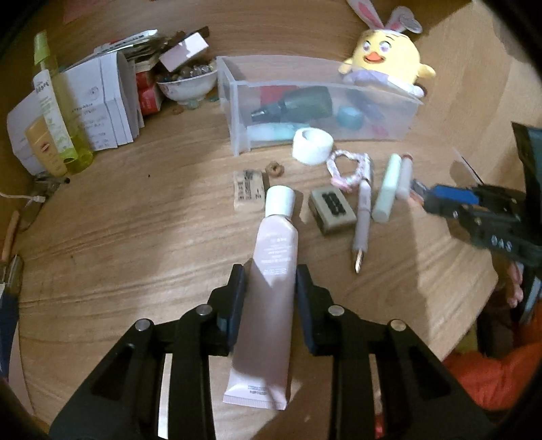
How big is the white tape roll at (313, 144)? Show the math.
True span ≈ 3.8 cm
Opposite edges: (292, 141), (331, 151)
Apparent span = sqrt((331 - 292)^2 + (151 - 141)^2) = 40 px
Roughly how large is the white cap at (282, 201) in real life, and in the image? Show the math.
True span ≈ 2.1 cm
Opposite edges: (266, 200), (294, 202)
Apparent span = sqrt((294 - 266)^2 + (202 - 200)^2) = 28 px
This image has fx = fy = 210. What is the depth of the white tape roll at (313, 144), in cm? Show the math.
Depth = focal length * true span / apparent span = 210 * 3.8 / 40 = 19.9 cm
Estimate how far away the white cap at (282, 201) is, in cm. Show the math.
Depth = focal length * true span / apparent span = 210 * 2.1 / 28 = 15.8 cm
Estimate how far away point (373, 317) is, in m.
0.115
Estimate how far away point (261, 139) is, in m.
0.203
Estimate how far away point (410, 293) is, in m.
0.124
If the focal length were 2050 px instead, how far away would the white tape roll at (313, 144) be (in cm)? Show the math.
Depth = focal length * true span / apparent span = 2050 * 3.8 / 40 = 194.8 cm
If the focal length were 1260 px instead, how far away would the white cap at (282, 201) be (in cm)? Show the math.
Depth = focal length * true span / apparent span = 1260 * 2.1 / 28 = 94.5 cm
